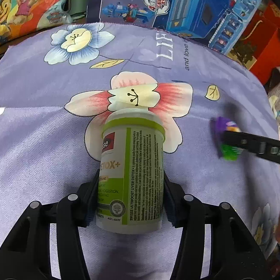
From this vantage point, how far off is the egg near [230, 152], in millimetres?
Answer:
I'd estimate 147 millimetres.
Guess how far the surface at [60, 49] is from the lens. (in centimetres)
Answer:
Close to 17.8 centimetres.
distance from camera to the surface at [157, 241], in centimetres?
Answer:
About 10.3 centimetres.
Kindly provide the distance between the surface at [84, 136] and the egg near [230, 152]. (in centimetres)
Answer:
About 18.2 centimetres, straight-line.
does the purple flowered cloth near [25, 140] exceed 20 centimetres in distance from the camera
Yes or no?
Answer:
No
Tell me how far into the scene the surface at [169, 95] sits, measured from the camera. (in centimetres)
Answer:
16.0 centimetres, roughly.
